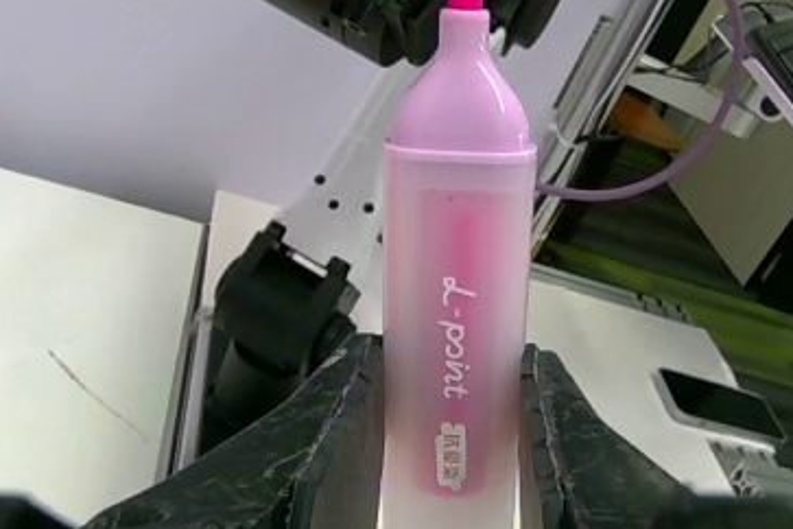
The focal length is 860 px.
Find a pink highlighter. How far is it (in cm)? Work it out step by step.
Location: (451, 326)
Endpoints: (384, 273), (526, 274)
Size in the image = sqrt((526 - 384)^2 + (274 - 273)^2) = 142 px
True size: about 2.3 cm
Depth = focal length * true size / size in the image = 860 * 2.3 / 142 = 13.9 cm
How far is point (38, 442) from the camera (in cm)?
52.8
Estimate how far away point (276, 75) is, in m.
0.77
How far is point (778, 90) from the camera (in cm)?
65.1
